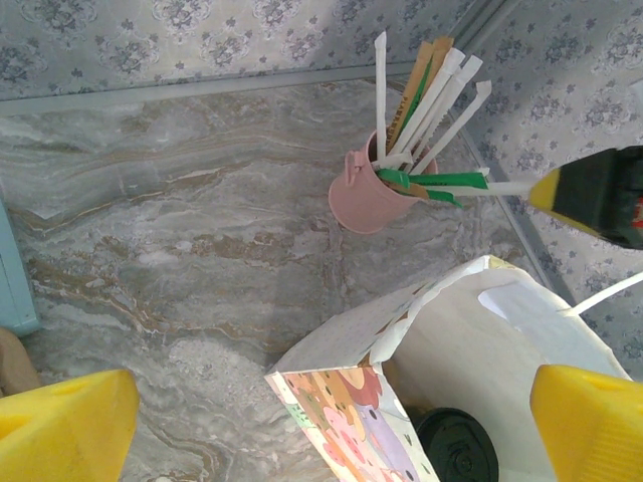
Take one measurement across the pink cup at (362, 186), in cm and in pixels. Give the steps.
Physical size ~ 9.7 cm
Endpoints: (344, 160), (387, 223)
Size in the image = sqrt((387 - 344)**2 + (223 - 160)**2) = 76 px
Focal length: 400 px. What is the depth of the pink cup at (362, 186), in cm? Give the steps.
Depth = focal length * physical size / size in the image = 400 * 9.7 / 76 = 51.1 cm
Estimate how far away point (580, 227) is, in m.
0.291
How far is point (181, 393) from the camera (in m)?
0.387
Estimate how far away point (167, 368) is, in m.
0.390
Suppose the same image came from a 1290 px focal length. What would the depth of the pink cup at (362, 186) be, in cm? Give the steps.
Depth = focal length * physical size / size in the image = 1290 * 9.7 / 76 = 164.6 cm
